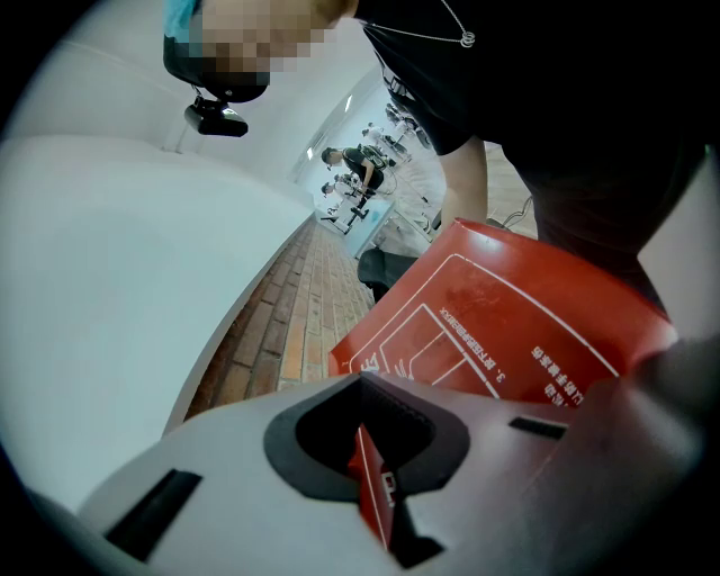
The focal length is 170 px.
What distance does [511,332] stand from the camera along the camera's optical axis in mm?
63

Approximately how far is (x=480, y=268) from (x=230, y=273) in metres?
0.410

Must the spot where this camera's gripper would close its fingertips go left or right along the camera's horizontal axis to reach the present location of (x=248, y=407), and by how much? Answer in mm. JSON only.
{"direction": "left", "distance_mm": 57}

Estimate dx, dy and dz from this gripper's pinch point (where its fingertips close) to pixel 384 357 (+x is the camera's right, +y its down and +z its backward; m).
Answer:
(0.013, 0.001, -0.017)

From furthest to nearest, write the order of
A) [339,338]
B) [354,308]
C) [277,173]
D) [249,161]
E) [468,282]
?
1. [277,173]
2. [249,161]
3. [354,308]
4. [339,338]
5. [468,282]

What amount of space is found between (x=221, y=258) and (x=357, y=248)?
1835mm

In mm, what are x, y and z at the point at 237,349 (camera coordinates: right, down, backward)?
(-273, 138, -326)

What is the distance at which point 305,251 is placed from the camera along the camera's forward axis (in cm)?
116.9

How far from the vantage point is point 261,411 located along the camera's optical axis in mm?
57

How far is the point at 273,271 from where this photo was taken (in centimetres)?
68.8

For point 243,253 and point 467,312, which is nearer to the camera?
point 467,312

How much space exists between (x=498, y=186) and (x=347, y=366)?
2206mm

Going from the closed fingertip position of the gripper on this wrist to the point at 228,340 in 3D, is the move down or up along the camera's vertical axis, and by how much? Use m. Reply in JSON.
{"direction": "down", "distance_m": 0.066}

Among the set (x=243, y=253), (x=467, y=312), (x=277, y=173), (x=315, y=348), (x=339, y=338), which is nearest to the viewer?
(x=467, y=312)

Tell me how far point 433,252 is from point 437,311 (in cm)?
5.5

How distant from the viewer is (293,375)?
0.366 metres

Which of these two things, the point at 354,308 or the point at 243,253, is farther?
the point at 354,308

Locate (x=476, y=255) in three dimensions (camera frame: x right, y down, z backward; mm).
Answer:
(91, -25, -112)

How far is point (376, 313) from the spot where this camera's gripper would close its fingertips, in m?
0.053

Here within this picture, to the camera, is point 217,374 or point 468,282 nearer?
point 468,282

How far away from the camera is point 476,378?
68 mm

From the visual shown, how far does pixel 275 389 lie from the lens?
30.8 centimetres

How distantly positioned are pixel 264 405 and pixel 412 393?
0.231 feet

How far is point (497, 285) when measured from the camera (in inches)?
3.10

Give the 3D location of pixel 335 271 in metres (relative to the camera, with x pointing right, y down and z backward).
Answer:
(-0.157, -0.125, -1.207)

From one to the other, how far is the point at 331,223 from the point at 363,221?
0.809 m

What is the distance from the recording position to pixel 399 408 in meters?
0.066
